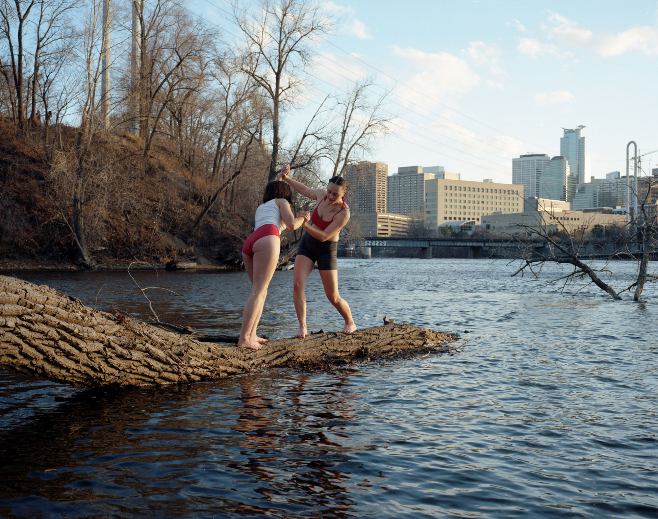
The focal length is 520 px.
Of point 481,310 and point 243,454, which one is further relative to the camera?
point 481,310

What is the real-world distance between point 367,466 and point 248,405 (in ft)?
5.94

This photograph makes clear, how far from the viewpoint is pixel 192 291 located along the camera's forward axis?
1975cm

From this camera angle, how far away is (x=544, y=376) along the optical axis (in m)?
6.92

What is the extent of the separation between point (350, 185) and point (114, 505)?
35.8 m

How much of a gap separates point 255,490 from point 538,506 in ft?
6.05

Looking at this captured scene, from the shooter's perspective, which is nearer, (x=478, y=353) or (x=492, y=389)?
(x=492, y=389)

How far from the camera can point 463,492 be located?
3.53 metres

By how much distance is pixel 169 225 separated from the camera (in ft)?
124

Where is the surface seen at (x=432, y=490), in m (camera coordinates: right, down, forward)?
(0.71, 1.58, 3.55)

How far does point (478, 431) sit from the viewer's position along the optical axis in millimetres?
4730

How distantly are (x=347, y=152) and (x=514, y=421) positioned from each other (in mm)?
35726

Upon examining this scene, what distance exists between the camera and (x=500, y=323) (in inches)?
499

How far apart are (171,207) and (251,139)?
26.9ft

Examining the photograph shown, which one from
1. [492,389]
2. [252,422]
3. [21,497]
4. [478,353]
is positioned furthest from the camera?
[478,353]

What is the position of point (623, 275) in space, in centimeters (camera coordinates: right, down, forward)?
(2254, 121, 3972)

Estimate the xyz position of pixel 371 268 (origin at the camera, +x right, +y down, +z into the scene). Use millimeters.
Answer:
(4451, 955, 53812)

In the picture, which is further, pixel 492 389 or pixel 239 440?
pixel 492 389

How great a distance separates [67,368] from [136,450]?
116cm

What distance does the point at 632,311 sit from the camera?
51.4 ft

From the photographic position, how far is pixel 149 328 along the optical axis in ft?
17.9

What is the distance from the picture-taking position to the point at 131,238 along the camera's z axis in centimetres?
3491

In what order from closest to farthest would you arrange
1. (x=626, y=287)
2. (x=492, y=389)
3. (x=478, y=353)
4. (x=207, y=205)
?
(x=492, y=389) → (x=478, y=353) → (x=626, y=287) → (x=207, y=205)
